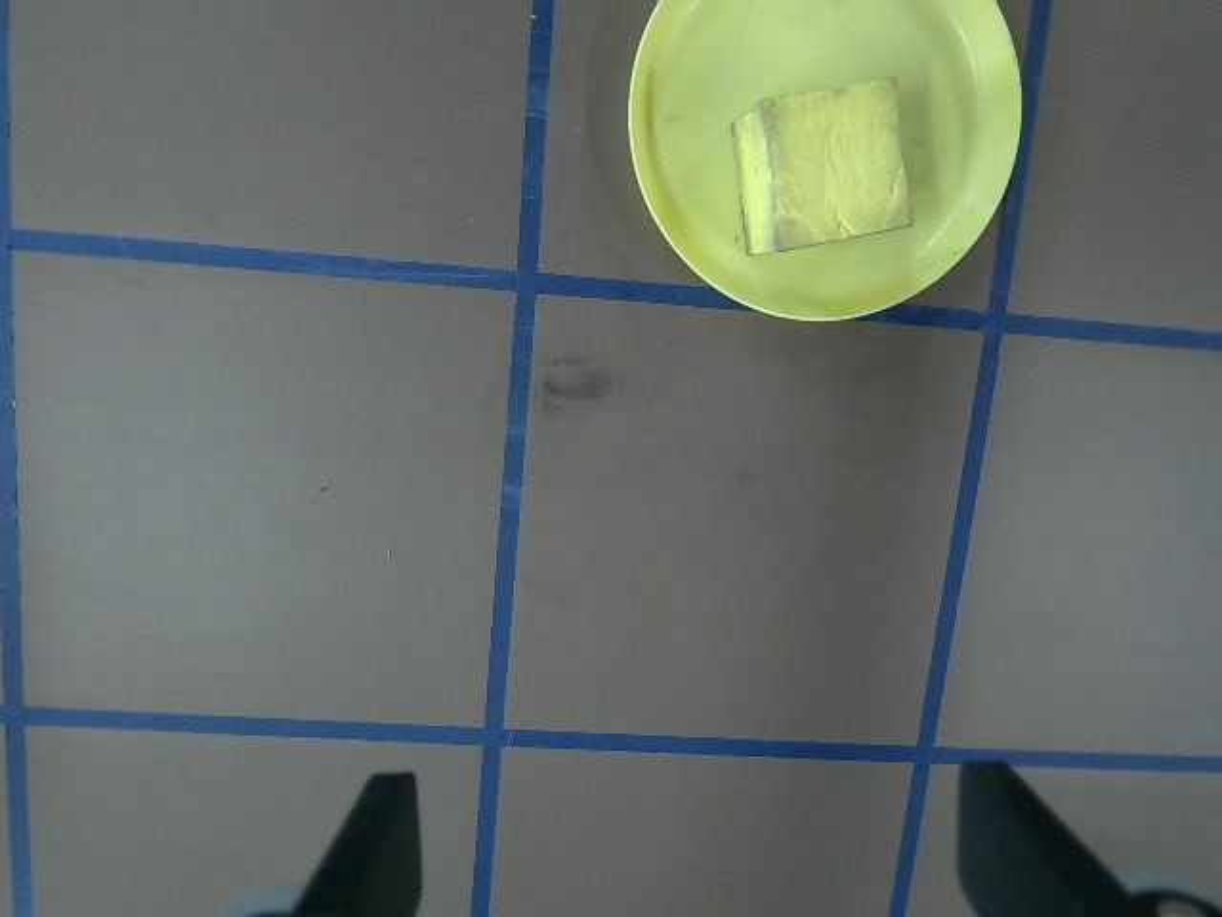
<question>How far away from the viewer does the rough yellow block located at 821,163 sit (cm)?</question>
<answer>It's 36.6cm away.</answer>
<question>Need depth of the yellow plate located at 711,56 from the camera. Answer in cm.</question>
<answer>The yellow plate located at 711,56 sits about 41.0cm away.</answer>
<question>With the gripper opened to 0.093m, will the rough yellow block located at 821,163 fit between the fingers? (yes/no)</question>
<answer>Yes</answer>
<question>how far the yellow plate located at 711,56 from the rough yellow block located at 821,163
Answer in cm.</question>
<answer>Around 8.8cm.</answer>
